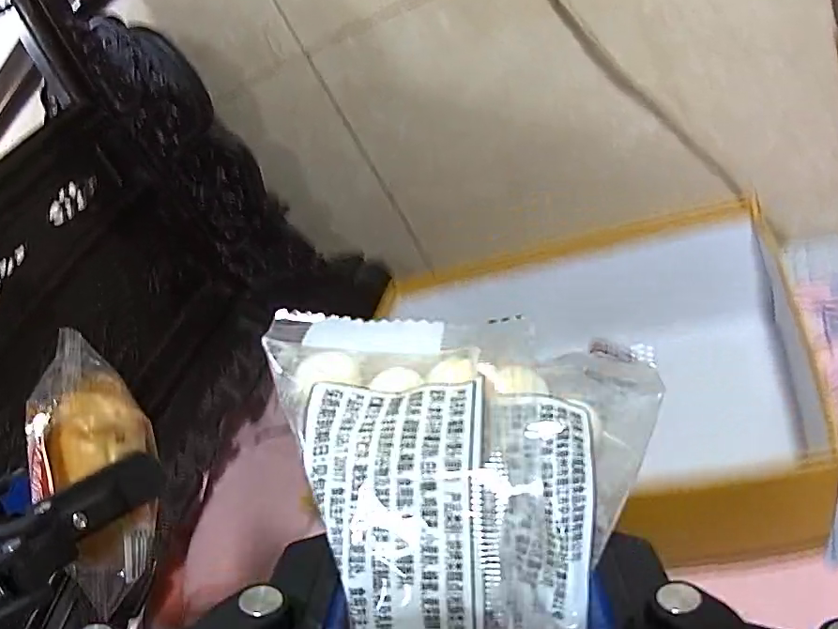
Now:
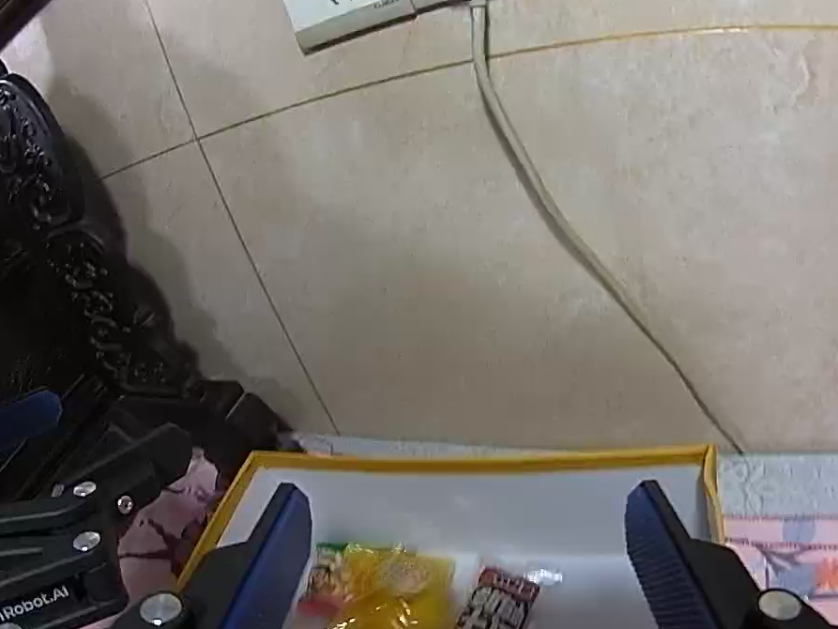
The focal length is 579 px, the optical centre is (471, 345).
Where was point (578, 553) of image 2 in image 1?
[666, 324]
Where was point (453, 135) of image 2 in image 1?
[521, 12]
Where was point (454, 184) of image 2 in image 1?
[527, 49]
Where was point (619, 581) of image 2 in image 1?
[707, 341]
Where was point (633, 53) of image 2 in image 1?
out of view
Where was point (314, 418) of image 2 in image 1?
hidden
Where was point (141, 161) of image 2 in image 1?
[251, 80]
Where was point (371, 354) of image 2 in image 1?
[472, 206]
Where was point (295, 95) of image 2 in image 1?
[390, 1]
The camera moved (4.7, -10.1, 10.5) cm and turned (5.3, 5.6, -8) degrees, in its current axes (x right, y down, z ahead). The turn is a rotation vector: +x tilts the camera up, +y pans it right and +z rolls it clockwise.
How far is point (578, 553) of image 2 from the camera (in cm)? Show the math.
Same point in image 1: (666, 324)
Lens distortion: too large to triangulate
Depth by eye ≈ 39.0 cm
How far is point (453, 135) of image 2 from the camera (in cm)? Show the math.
Same point in image 1: (521, 12)
Lens distortion: too large to triangulate
Depth by eye ≈ 35.1 cm
